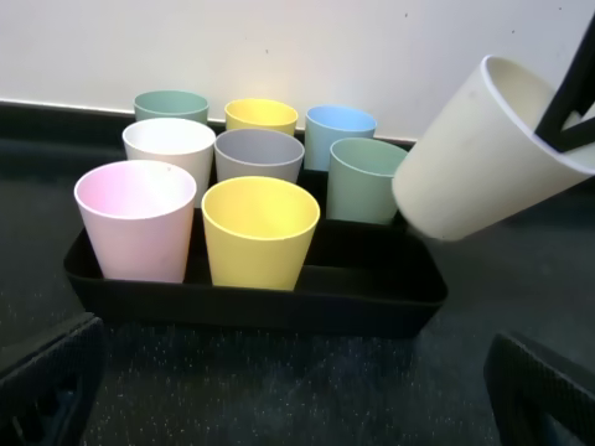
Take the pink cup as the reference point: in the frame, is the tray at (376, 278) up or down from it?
Down.

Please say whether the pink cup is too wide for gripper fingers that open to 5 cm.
Yes.

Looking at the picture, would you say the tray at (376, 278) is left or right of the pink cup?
Right.

